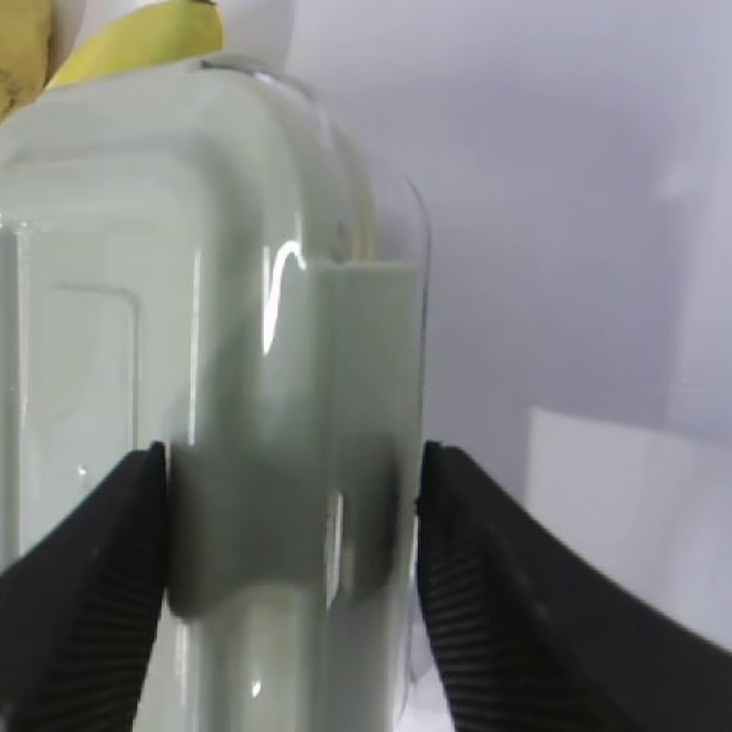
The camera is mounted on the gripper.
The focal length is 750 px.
sideways and vertical correction to aim the gripper at the banana at 170,31? Answer in a sentence.
The planar move that aligns the end effector with the banana at 170,31 is 2.6 cm left and 6.6 cm up.
How far to go forward till I'm level with the banana at 170,31? Answer in a sentence.
In the pointing direction, the distance still to close between the jaws and the banana at 170,31 is 8.9 cm.
